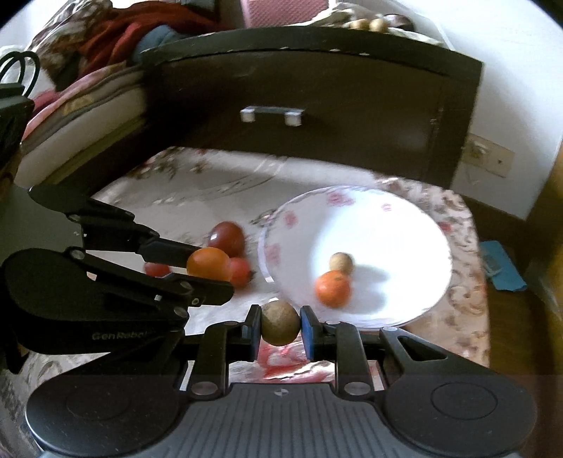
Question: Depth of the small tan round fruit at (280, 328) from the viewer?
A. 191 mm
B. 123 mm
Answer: B. 123 mm

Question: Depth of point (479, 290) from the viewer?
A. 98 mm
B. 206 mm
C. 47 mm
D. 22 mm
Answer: B. 206 mm

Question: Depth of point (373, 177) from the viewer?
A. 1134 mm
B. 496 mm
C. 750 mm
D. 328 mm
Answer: D. 328 mm

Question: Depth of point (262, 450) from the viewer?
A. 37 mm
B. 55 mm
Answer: A. 37 mm

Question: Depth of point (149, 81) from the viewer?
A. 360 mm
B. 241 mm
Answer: A. 360 mm

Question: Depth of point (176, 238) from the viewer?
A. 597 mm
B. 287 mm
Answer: B. 287 mm

